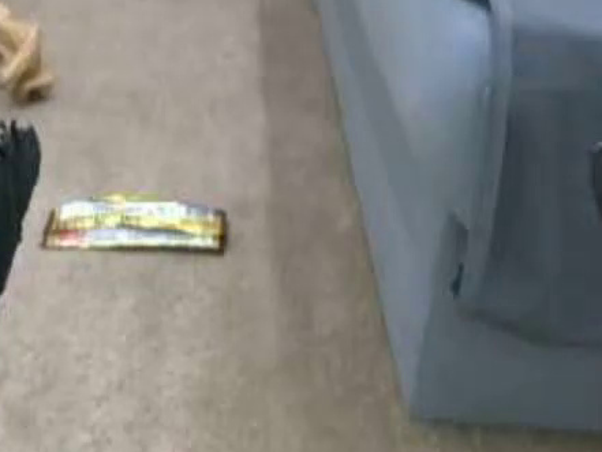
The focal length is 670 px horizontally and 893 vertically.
How much distance separates the camera from point (51, 329)?
A: 30.6 cm
B: 65.1 cm
B

Which of these two is further from the camera: point (314, 21), point (313, 198)?
A: point (314, 21)
B: point (313, 198)
A

Report the depth value at point (85, 70).
A: 237.1 cm
B: 157.0 cm
C: 357.9 cm
D: 104.0 cm
D

Check which of point (485, 239) and point (423, 393) is farther from the camera.
A: point (423, 393)
B: point (485, 239)
A

Give an estimate of the distance between point (423, 393) and point (314, 21).
A: 54.0 cm
B: 80.6 cm
B

